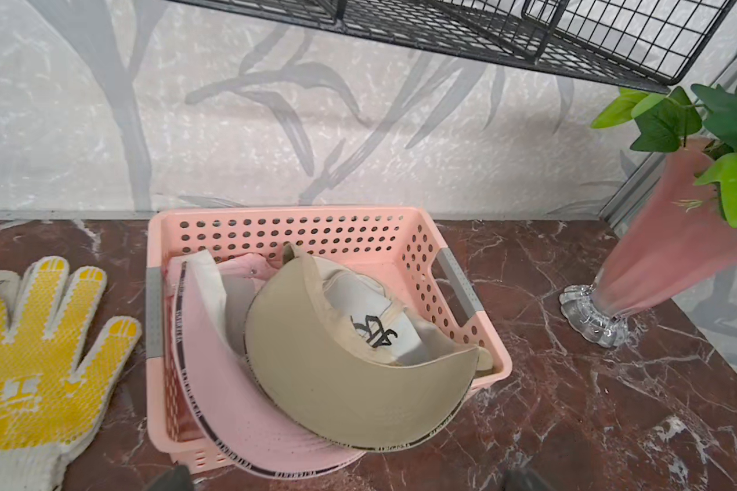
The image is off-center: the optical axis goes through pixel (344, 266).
camera frame (x right, y forward, z up): where is the yellow glove relative to the fingertip point, in inches? -> (-10.6, 8.5, -1.1)
